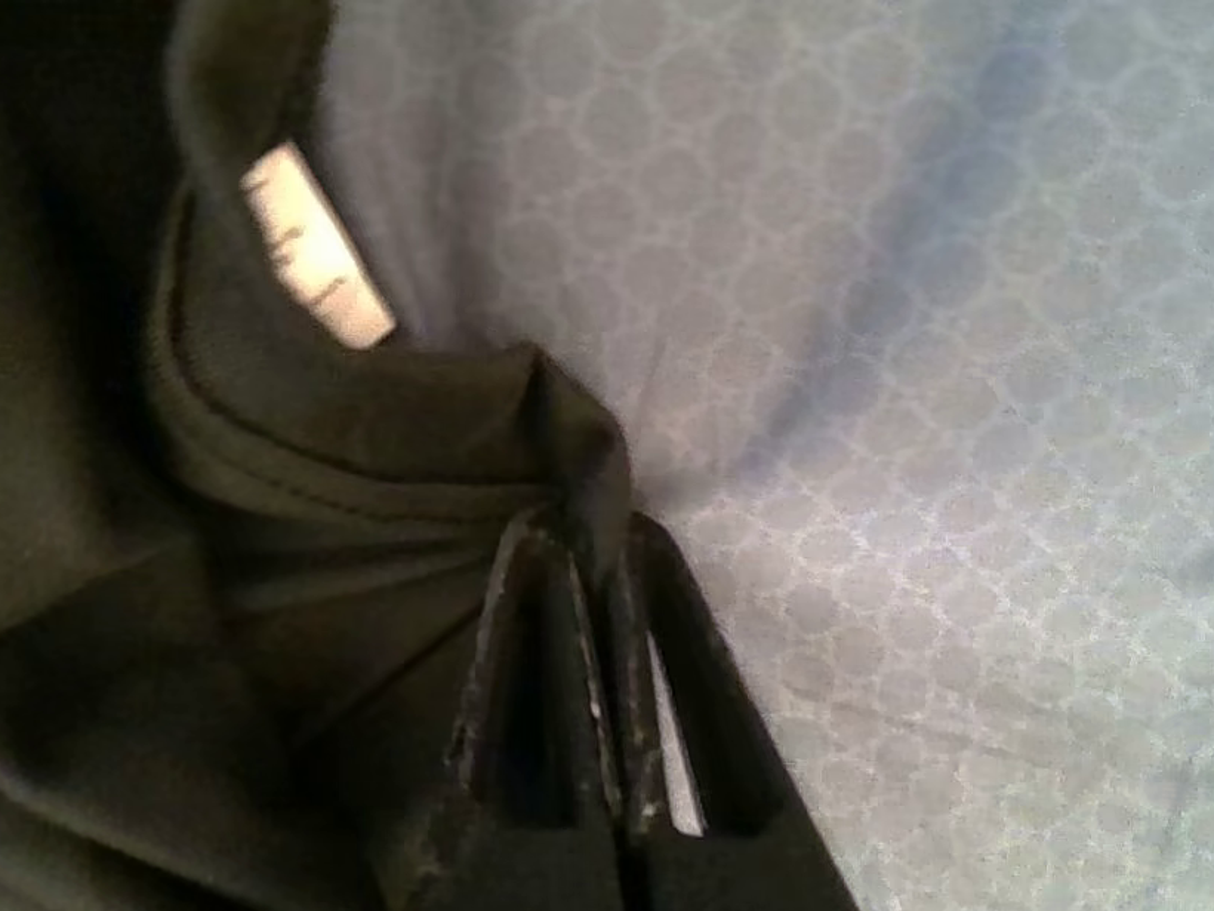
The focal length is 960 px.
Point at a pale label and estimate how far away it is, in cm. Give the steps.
Position in the image: (317, 248)
Edges: (259, 158), (364, 349)
Apparent size = √((364 − 259)² + (349 − 158)²) = 218 px
True size ≈ 2.3 cm
Depth = focal length × true size ÷ apparent size = 960 × 2.3 ÷ 218 = 10.1 cm
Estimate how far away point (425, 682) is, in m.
0.127
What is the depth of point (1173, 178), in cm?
10.4
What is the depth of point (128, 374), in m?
0.112
